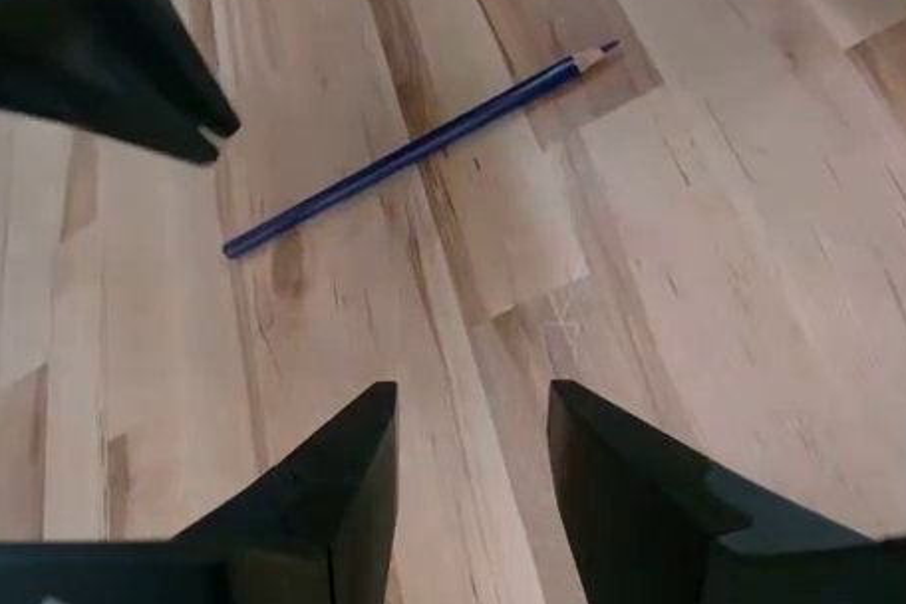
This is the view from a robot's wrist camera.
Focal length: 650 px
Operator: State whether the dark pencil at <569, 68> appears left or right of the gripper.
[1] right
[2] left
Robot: 1
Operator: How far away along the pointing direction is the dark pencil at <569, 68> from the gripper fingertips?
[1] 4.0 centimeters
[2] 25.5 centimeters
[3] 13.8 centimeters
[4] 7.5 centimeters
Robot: 3
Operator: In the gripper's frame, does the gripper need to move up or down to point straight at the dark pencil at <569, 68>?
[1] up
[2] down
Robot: 1
